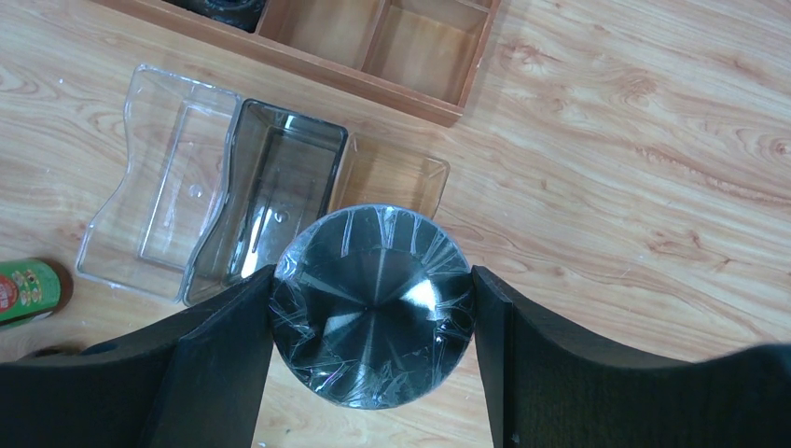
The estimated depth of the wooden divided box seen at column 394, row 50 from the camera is 36cm.
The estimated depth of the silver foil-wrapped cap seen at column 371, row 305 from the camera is 13cm.
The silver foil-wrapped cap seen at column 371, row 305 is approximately 7cm in width.
